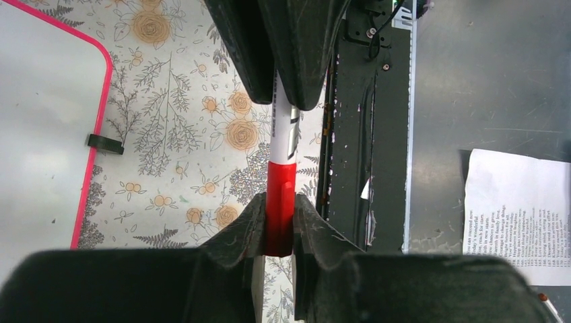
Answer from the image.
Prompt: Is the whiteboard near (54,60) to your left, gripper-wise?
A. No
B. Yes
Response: B. Yes

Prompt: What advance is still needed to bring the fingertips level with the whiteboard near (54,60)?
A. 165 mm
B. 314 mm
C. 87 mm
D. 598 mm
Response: A. 165 mm

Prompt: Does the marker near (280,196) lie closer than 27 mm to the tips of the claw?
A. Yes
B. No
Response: B. No

